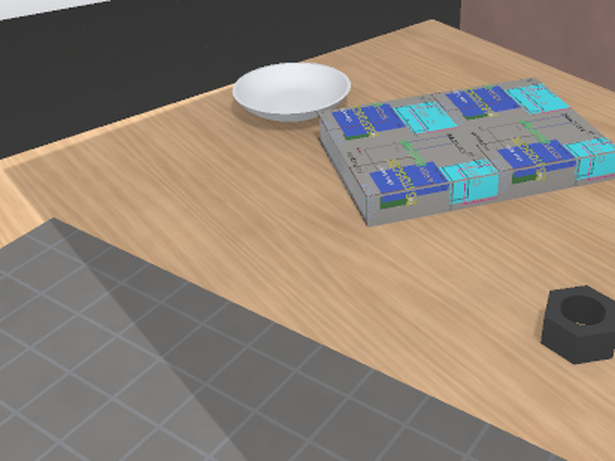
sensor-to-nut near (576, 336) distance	16.7 in.
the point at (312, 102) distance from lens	27.4 in.
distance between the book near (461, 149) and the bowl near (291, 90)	7.8 in.
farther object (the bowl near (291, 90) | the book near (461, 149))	The bowl.
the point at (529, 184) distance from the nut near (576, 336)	6.5 in.
